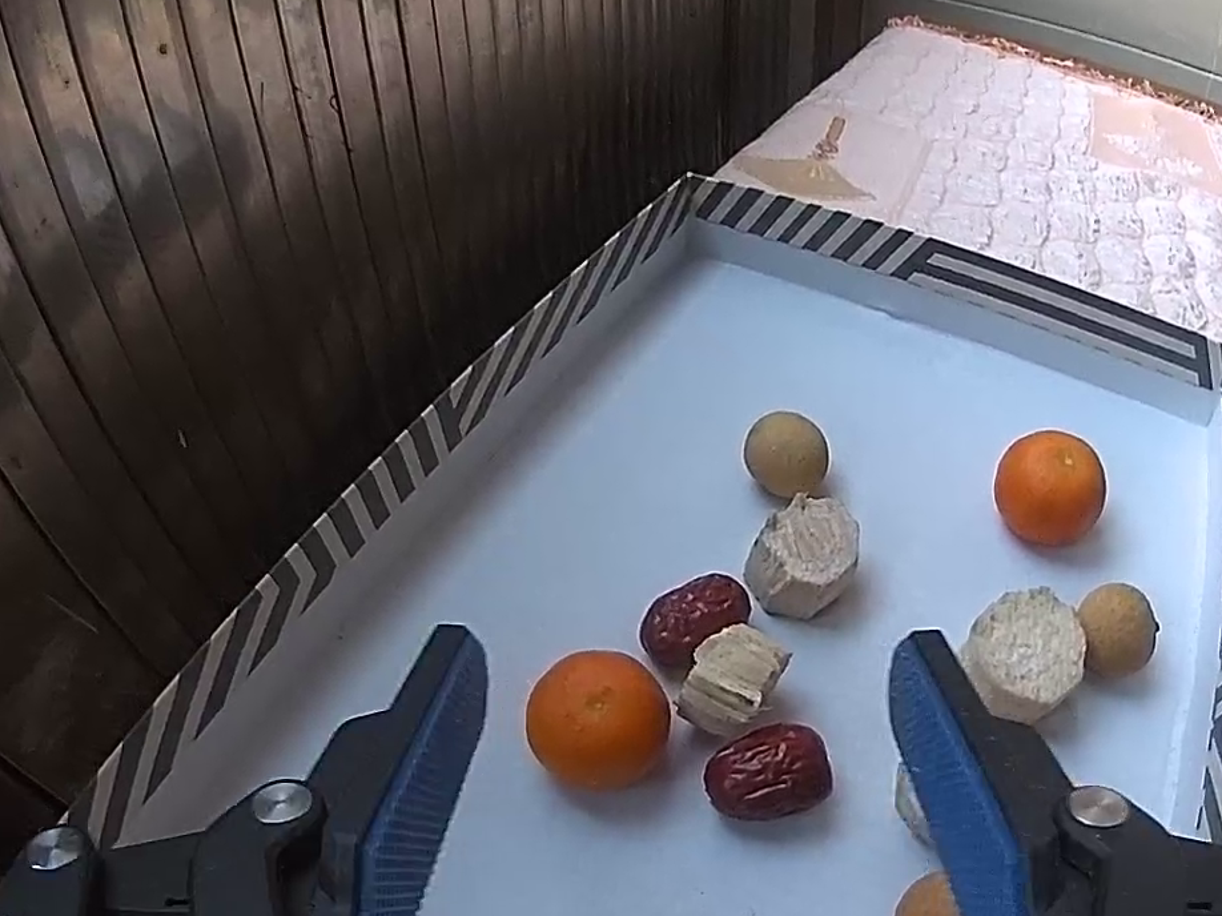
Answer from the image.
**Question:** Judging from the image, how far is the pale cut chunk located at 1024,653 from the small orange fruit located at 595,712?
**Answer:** 10.3 centimetres

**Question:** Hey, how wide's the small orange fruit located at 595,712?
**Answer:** 3.1 centimetres

